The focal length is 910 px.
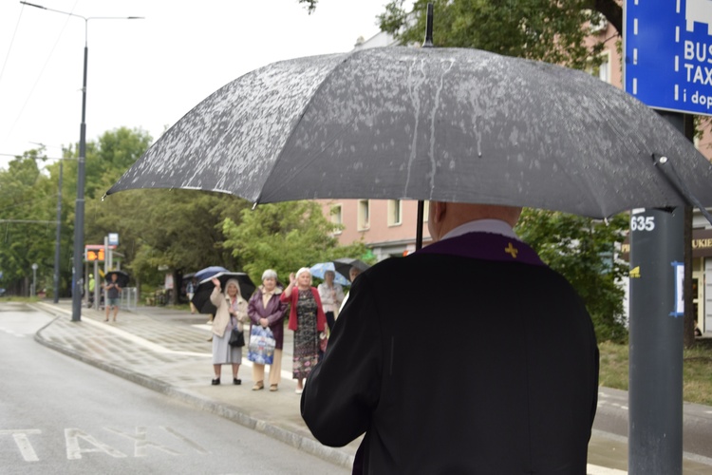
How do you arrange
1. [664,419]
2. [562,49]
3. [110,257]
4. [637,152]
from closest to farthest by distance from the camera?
[637,152] → [664,419] → [562,49] → [110,257]

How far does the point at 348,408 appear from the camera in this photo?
2.21m

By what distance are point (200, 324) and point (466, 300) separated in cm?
2987

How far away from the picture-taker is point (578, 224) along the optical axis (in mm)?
15086

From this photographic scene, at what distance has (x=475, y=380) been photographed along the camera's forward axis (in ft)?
7.24

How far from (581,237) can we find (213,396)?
22.3 ft

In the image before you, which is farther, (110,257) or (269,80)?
(110,257)

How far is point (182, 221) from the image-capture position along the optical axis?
38469 millimetres

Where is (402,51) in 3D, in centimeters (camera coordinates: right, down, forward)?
(14, -56, 274)

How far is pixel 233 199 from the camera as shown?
36438 mm

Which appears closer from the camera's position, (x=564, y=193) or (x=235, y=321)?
(x=564, y=193)

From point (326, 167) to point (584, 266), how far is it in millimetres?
13519

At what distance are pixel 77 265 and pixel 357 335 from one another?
32.6 metres

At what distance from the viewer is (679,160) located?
281 centimetres

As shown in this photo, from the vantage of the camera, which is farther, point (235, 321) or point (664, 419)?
point (235, 321)

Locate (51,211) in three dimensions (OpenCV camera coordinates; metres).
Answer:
(-22.53, -1.93, 67.06)

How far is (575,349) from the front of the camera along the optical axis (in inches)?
92.9

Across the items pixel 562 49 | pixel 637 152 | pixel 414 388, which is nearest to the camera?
pixel 414 388

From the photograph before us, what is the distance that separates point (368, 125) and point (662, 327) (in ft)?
11.8

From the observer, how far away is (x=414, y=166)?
2.29 metres

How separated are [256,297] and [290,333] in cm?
1270

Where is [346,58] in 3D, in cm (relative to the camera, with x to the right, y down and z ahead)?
(-3, -52, 262)

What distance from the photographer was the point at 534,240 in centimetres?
1500
